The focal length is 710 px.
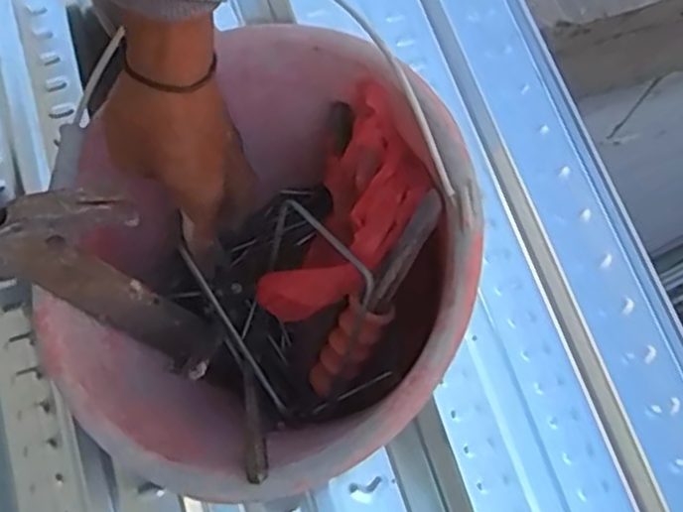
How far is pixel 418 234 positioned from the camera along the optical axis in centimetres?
45.6

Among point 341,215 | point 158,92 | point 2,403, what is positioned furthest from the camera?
point 2,403

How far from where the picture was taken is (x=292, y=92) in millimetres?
498

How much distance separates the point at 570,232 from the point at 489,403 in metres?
0.20

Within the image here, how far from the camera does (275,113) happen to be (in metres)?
0.53

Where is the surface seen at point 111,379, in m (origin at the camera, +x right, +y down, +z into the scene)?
(-0.147, 0.079, 0.455)

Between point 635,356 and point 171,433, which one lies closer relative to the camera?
point 171,433

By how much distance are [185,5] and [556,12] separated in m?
0.52

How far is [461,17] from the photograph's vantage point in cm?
74.5

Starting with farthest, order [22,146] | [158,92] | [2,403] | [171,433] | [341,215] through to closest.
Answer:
[22,146], [2,403], [341,215], [171,433], [158,92]

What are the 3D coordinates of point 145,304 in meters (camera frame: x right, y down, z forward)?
(-0.132, 0.032, 0.479)

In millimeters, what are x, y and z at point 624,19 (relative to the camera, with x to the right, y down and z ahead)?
(311, -260, 780)

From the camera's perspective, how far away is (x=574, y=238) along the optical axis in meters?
0.68

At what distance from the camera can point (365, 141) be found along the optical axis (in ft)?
1.52

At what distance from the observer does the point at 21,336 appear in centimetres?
58.5

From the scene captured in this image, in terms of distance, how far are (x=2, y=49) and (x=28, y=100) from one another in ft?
0.20

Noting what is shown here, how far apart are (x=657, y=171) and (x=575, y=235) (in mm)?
873

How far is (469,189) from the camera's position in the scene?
0.40m

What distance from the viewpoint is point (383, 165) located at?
478 millimetres

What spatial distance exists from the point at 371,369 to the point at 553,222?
0.880ft

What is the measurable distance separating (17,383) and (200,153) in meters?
0.28

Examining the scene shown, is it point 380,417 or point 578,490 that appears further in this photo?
point 578,490

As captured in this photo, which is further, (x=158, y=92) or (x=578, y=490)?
(x=578, y=490)
